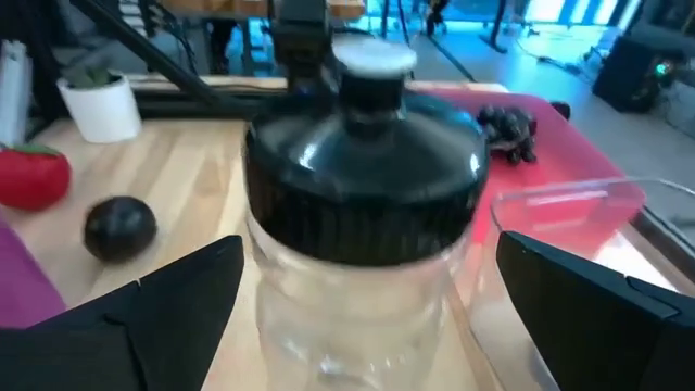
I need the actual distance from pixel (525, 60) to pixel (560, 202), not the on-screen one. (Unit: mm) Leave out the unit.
4222
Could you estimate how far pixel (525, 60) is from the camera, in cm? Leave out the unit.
380.5
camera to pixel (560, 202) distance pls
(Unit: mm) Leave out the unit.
262
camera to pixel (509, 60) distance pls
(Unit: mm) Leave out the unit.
3760
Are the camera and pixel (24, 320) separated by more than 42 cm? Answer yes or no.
no
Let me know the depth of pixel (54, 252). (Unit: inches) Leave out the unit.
12.4
